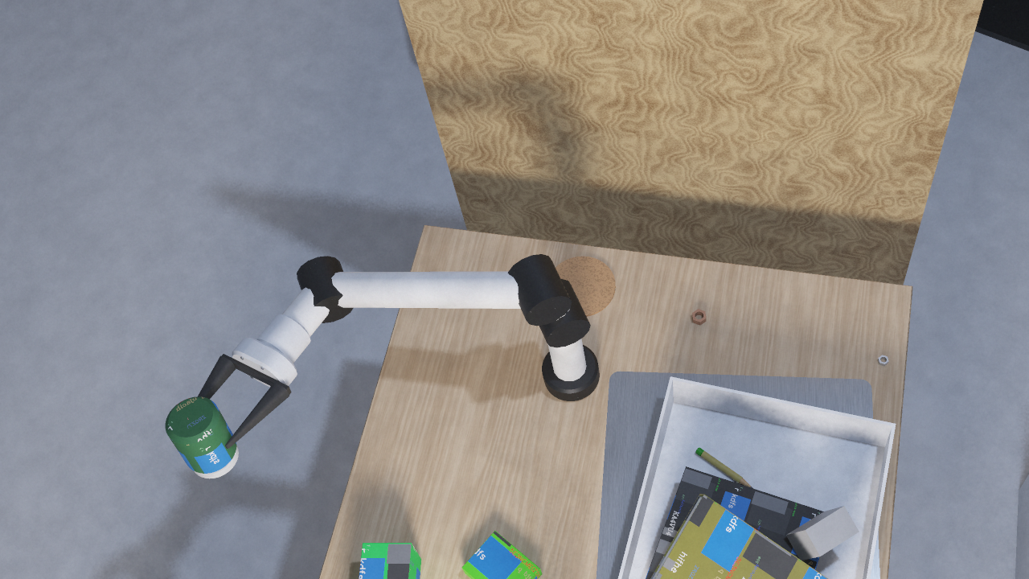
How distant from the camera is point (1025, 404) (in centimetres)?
248.9

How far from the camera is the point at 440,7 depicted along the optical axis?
5.790 feet

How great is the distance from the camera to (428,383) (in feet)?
6.085

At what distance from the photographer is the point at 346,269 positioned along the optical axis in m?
2.842

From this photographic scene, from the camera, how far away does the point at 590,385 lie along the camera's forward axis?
5.867ft

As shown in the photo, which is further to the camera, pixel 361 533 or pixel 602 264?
pixel 602 264

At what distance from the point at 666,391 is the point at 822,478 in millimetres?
239

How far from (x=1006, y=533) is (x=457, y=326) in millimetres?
1183

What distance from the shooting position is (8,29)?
3.346 meters

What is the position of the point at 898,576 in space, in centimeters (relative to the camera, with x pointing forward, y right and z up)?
(235.6, 71.3, -53.4)

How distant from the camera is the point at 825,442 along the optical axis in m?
1.730

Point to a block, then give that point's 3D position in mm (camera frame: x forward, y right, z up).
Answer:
(822, 533), at (1559, 379, -300)

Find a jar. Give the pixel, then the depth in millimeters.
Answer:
(202, 437), 1529 millimeters

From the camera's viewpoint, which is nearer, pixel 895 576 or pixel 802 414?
pixel 802 414

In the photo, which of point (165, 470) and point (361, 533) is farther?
point (165, 470)

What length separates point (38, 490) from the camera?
2.669m

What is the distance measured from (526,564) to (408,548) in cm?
15.6

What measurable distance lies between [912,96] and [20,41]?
246.7 centimetres

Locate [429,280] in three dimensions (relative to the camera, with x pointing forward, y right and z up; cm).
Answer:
(162.7, -10.9, 1.2)
